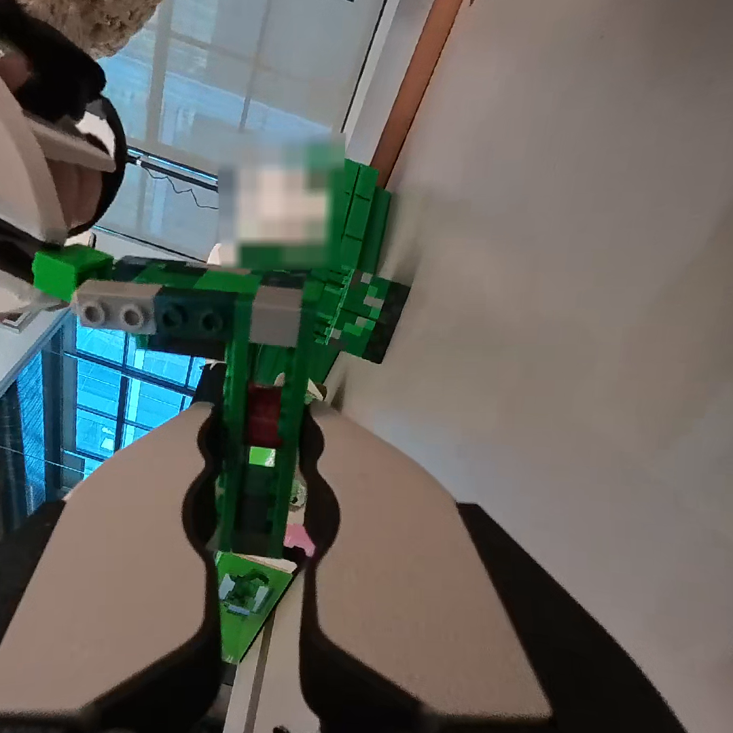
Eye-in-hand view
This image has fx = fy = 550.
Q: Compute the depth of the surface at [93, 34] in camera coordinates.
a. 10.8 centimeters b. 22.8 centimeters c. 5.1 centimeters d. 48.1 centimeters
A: b. 22.8 centimeters
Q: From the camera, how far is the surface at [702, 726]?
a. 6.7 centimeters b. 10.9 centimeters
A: b. 10.9 centimeters
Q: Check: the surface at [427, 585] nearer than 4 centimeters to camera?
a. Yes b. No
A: b. No
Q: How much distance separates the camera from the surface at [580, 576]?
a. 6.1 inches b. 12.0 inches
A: a. 6.1 inches
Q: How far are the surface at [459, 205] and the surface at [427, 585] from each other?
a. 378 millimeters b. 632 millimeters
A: a. 378 millimeters
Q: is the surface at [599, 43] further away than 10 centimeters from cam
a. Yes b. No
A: a. Yes
